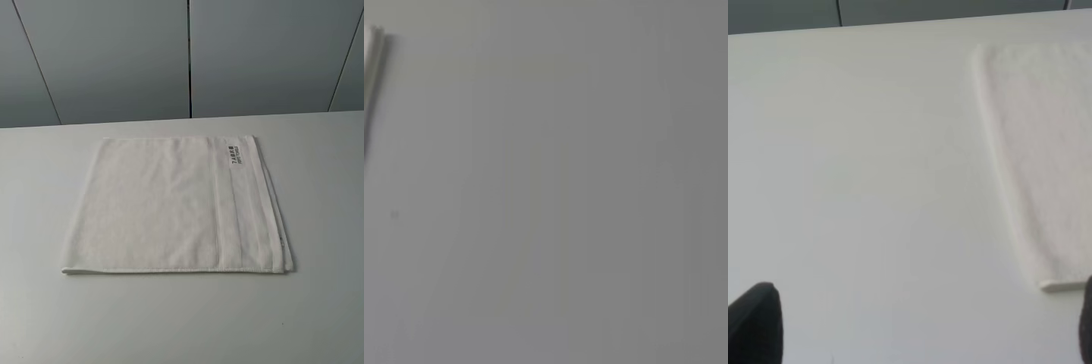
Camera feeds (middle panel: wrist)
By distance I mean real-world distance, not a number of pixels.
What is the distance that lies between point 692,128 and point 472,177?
146 millimetres

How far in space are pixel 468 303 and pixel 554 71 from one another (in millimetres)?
194

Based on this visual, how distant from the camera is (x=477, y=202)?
0.487 metres

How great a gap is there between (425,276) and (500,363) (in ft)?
0.214

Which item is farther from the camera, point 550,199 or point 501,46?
point 501,46

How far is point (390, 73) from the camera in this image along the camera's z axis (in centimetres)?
55.2

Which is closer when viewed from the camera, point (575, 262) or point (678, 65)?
point (575, 262)

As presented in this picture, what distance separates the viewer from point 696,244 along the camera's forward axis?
48.5cm

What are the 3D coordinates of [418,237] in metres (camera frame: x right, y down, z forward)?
(-0.071, 0.031, 0.466)

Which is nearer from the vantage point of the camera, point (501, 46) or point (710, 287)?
point (710, 287)

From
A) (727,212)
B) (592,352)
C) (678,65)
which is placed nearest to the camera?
(592,352)

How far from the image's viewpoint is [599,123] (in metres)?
0.541

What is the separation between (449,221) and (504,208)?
1.33 inches

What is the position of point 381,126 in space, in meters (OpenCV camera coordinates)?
(-0.102, -0.035, 0.520)

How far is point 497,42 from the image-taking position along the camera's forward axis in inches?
22.97

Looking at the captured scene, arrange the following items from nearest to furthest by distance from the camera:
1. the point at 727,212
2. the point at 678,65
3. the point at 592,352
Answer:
1. the point at 592,352
2. the point at 727,212
3. the point at 678,65

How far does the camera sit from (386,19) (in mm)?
587

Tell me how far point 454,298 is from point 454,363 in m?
0.039

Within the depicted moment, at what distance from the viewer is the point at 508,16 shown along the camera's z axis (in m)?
0.604

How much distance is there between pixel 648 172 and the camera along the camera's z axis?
518 millimetres

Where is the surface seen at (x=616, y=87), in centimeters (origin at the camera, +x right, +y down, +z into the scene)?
(4.6, -6.2, 56.5)

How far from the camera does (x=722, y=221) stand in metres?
0.498
